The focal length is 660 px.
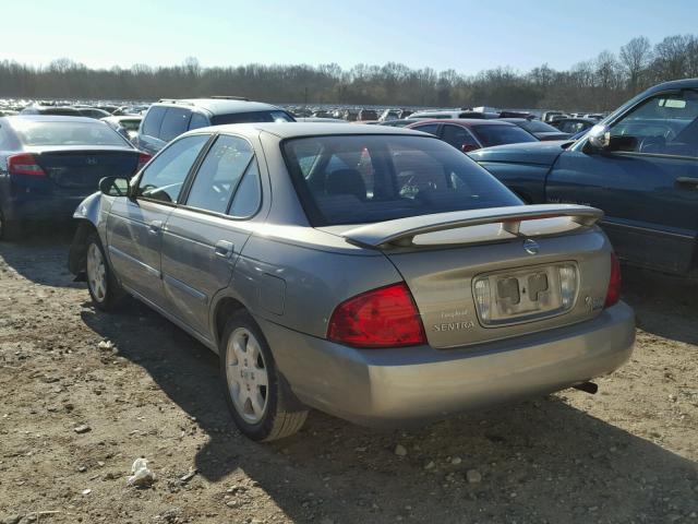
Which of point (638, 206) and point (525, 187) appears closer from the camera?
point (638, 206)

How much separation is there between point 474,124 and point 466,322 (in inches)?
355

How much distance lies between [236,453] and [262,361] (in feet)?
1.51

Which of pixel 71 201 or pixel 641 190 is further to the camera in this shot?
pixel 71 201

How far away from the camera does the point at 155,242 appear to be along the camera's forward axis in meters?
4.14

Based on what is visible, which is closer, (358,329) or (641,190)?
(358,329)

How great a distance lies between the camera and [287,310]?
111 inches

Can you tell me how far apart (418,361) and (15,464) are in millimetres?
1979

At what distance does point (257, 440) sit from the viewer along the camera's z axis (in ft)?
10.5

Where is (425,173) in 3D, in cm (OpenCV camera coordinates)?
(42, -49, 364)

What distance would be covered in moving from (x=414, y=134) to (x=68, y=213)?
5.27 meters

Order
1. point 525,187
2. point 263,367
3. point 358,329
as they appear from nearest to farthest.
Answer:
1. point 358,329
2. point 263,367
3. point 525,187

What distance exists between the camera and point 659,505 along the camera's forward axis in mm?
2742

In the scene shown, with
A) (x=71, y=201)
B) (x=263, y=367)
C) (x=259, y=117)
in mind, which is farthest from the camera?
(x=259, y=117)

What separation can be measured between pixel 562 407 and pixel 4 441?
9.62ft

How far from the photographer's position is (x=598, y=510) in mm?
2709

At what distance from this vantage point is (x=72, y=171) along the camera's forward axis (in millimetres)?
7762

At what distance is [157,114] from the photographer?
1023cm

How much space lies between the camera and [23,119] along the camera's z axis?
340 inches

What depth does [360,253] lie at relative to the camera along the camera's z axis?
266cm

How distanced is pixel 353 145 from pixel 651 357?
2.51 meters

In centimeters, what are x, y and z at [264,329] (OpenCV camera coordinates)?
(-38, 30, 297)

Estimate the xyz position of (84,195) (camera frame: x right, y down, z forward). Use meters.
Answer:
(-3.12, -0.78, 7.81)
